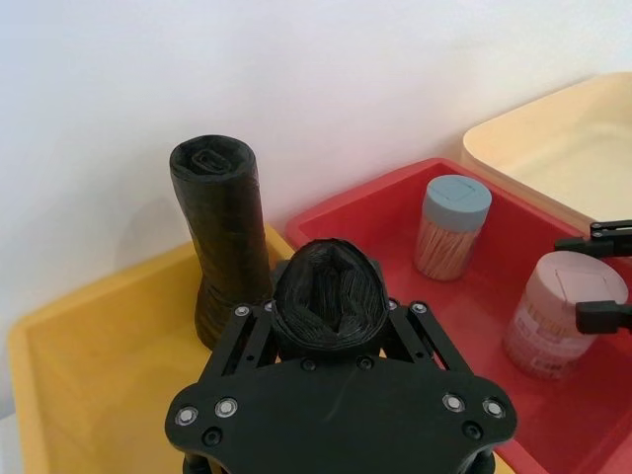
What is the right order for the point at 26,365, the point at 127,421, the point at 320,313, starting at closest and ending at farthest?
the point at 320,313 < the point at 26,365 < the point at 127,421

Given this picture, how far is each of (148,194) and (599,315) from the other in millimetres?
265

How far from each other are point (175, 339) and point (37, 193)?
0.146 meters

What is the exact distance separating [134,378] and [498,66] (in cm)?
43.5

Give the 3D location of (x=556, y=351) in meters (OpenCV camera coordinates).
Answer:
(0.156, 0.073, 0.249)

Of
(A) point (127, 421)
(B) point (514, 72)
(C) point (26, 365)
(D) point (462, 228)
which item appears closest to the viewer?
(C) point (26, 365)

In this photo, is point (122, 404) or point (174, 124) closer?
point (174, 124)

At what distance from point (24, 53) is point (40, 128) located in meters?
0.034

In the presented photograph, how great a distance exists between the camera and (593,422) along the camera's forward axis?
0.825 ft

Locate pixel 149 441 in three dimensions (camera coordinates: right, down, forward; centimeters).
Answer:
(-10.7, 13.2, 25.0)

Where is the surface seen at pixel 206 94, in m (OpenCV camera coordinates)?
(-0.065, -0.086, 0.232)

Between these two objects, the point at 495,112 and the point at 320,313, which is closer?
the point at 320,313

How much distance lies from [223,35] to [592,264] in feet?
0.865

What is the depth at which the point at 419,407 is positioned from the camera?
0.103m

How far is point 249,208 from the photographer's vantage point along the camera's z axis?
0.207 m

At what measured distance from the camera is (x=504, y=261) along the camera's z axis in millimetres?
334

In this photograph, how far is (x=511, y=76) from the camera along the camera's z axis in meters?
0.415

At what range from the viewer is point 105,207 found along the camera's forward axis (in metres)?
0.230

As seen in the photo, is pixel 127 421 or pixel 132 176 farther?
pixel 127 421

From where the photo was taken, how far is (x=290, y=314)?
135 mm

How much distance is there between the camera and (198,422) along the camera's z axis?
0.101 m

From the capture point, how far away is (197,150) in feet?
0.671

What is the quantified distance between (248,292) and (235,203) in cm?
7.0
